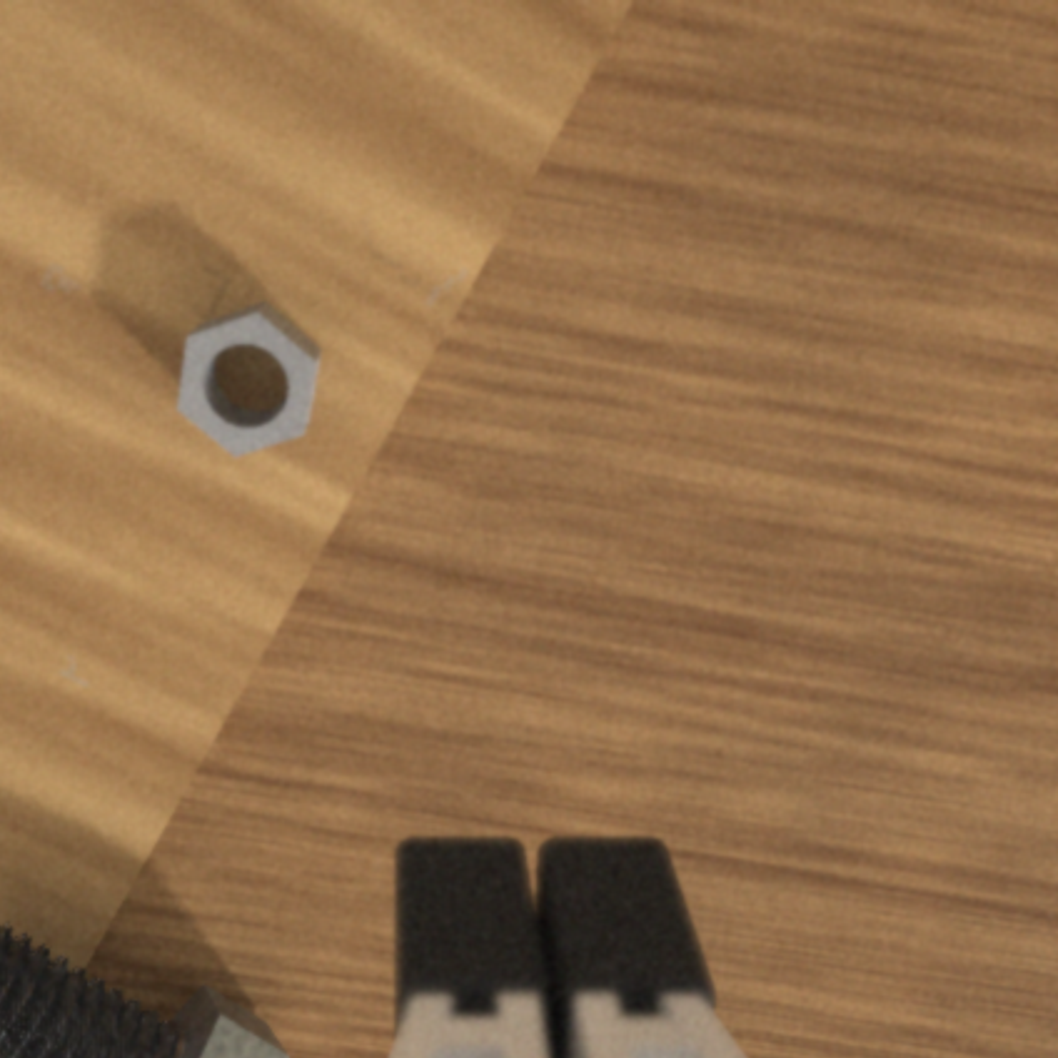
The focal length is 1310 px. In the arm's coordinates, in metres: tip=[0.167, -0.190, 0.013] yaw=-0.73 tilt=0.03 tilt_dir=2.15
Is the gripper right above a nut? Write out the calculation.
Nut: at (218, 407)
Where the gripper would land: (498, 636)
Error right in the image ≈ -0.030 m
Error up in the image ≈ 0.027 m
Image right, in the arm's axes = (cos(yaw), sin(yaw)) = (cos(-0.73), sin(-0.73)) = (0.745, -0.667)
Image up, in the arm's axes = (-sin(yaw), cos(yaw)) = (0.667, 0.745)
Move = error right × image right + error up × image up = -0.030 × (0.745, -0.667) + 0.027 × (0.667, 0.745) = (-0.004, 0.040) m
New position = tip + move = (0.167, -0.190) + (-0.004, 0.040) = (0.163, -0.150) m
Length of the move = √((-0.004)² + 0.040²) = 0.040 m
Lined up (within 0.02 m)? 0.040 ≥ 0.02, so no
